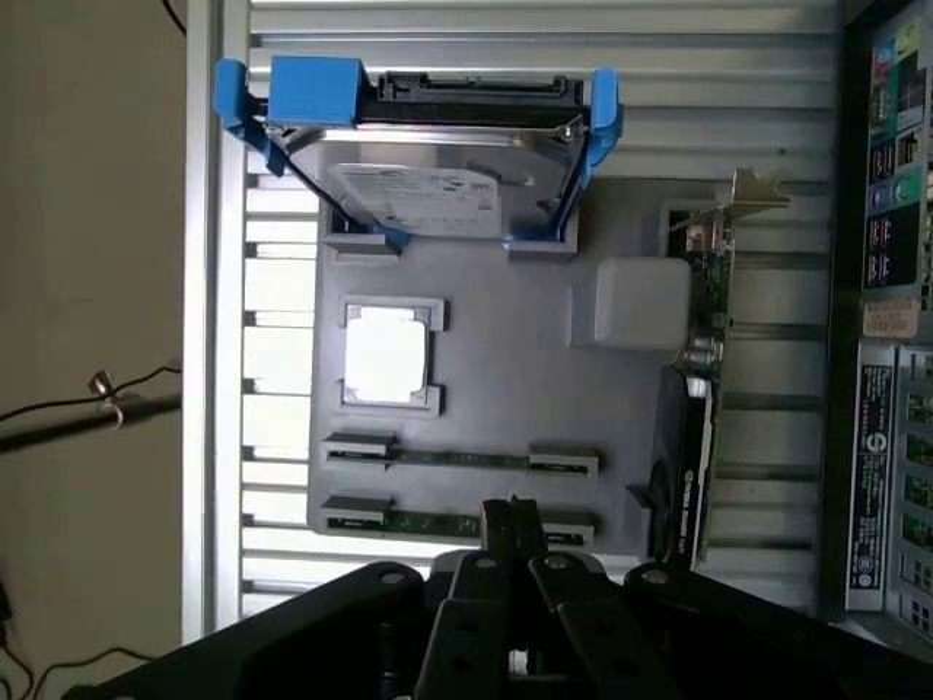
open gripper how much for the blue plastic bracket seen at (315, 91), in cm?
Answer: My estimate is 2.7 cm.
Checking: how far is the blue plastic bracket seen at (315, 91) from my camera right now, in cm?
Answer: It's roughly 16.4 cm from the lens.
